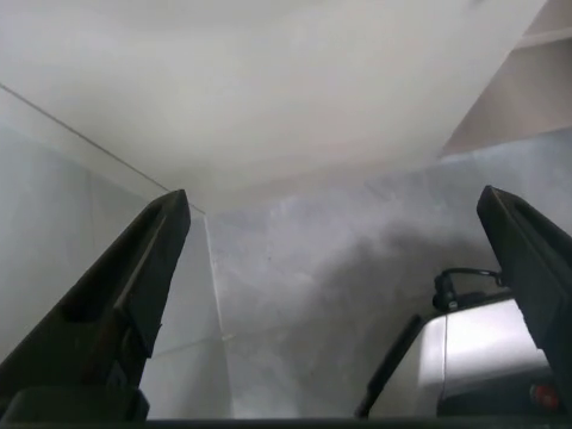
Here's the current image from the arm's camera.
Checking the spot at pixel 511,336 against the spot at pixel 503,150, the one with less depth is the spot at pixel 511,336.
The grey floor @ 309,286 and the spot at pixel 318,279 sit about 2.2 centimetres from each other.
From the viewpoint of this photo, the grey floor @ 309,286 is 73.1 centimetres away.
